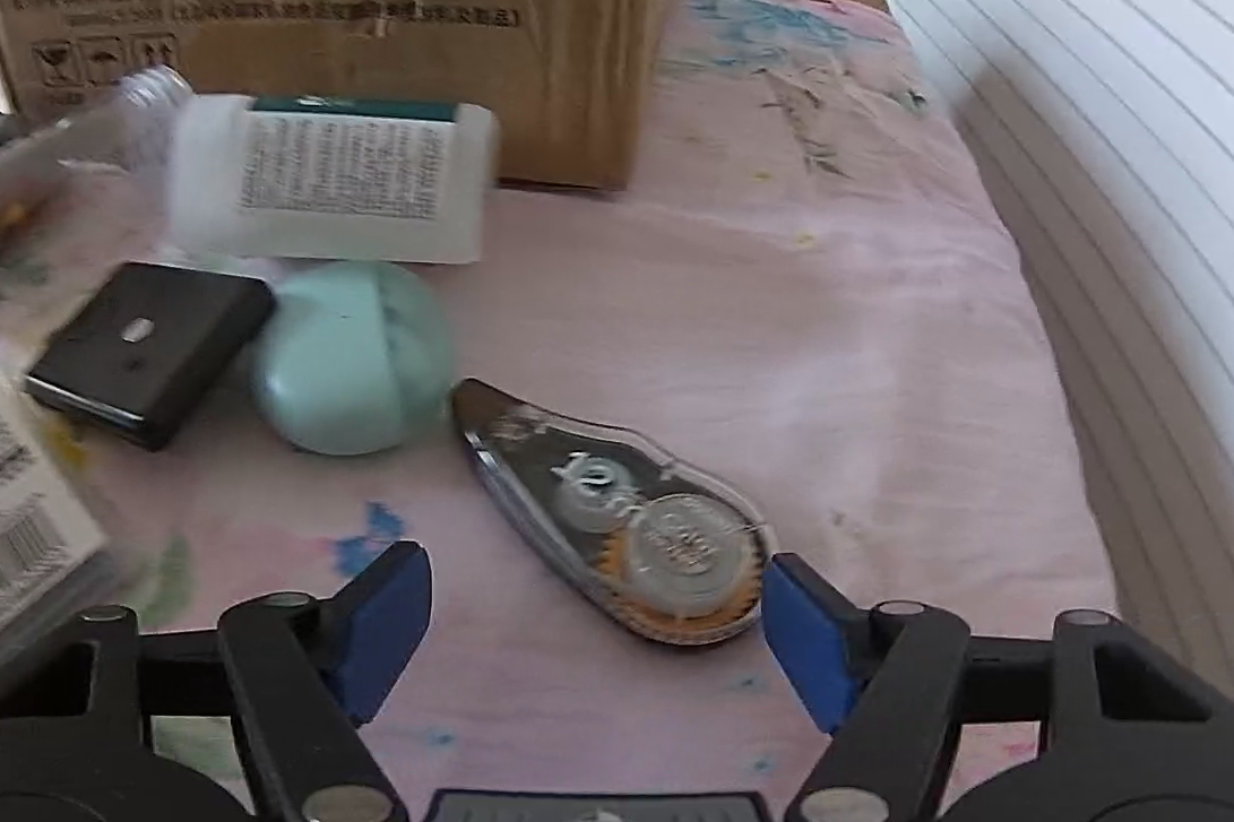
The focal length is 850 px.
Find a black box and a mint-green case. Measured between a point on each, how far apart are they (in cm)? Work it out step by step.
Black box: pixel (147, 363), depth ≈ 18.3 cm
Mint-green case: pixel (356, 374), depth ≈ 18.8 cm
Difference across the image ≈ 5.3 cm
Depth difference = 18.8 - 18.3 = 0.5 cm
Straight-line distance = √(difference across the image² + depth difference²) = √(5.3² + 0.5²) = 5.3 cm
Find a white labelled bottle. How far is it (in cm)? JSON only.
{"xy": [334, 182], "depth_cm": 19.7}
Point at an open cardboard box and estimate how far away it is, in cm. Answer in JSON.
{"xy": [356, 46], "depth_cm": 23.8}
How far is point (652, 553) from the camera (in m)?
0.168
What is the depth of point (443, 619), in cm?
16.9
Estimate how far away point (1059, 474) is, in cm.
20.9
